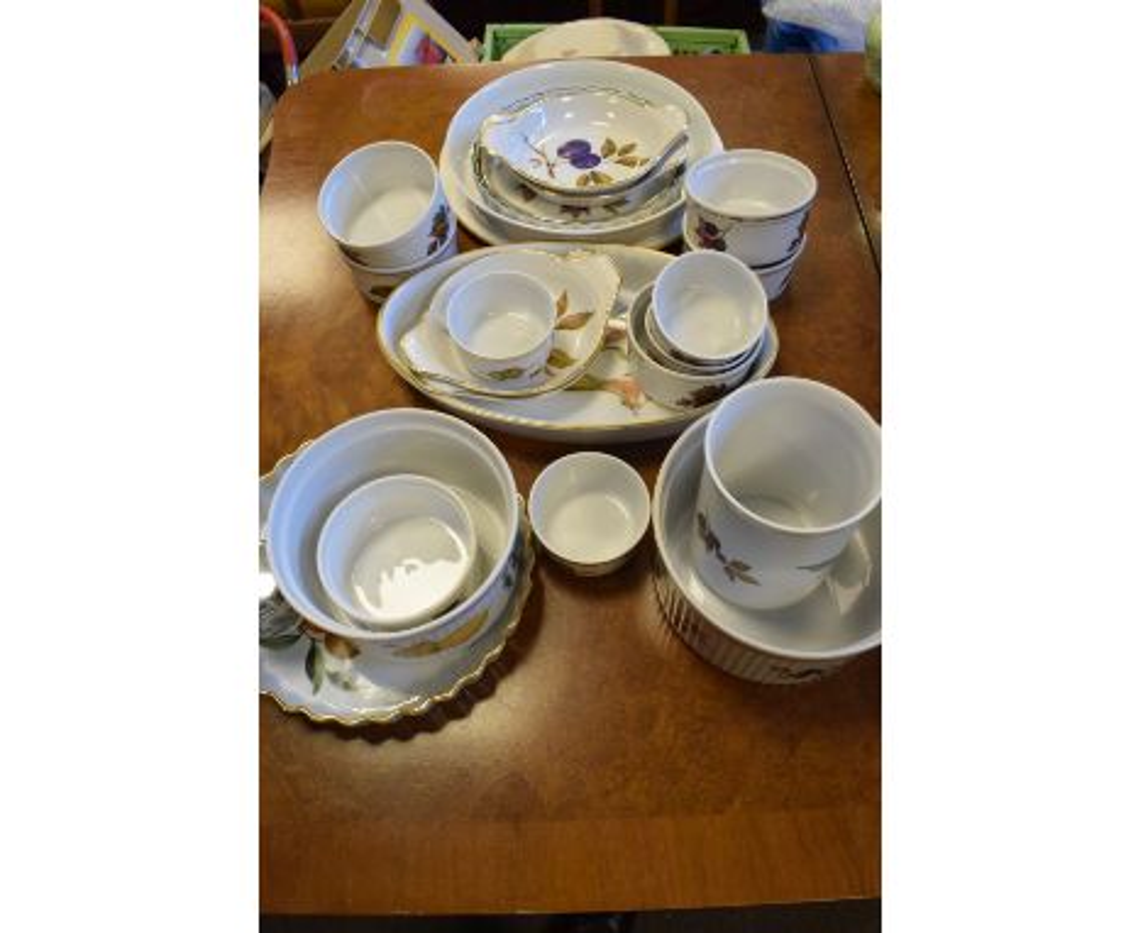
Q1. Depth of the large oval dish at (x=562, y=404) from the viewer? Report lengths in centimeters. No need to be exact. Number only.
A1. 75

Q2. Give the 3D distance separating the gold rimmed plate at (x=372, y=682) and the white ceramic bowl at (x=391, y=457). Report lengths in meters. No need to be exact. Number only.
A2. 0.16

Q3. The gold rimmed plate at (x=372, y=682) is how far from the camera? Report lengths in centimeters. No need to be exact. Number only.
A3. 64

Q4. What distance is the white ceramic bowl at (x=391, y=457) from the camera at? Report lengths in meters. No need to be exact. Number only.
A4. 0.69

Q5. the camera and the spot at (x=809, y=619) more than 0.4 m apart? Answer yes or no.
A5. yes

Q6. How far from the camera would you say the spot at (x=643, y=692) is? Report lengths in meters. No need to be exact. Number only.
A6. 0.63

